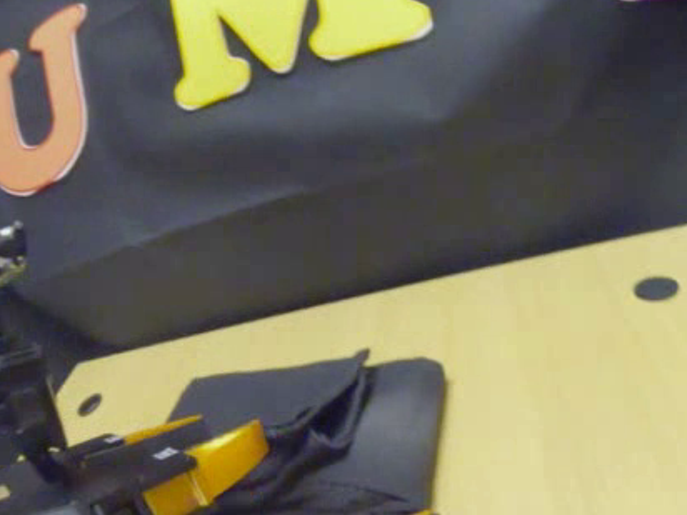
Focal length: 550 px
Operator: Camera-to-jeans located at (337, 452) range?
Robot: Somewhere near 0.43 m.
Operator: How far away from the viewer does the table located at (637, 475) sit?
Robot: Somewhere near 0.32 m.
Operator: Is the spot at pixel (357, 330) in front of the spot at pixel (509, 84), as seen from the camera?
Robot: nope
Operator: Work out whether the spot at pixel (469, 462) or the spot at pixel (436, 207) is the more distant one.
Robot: The spot at pixel (436, 207), it's more distant.
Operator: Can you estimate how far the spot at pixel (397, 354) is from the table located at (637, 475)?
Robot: Straight line: 0.33 m.
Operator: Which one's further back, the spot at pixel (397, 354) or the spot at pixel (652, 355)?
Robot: I'd go with the spot at pixel (397, 354).
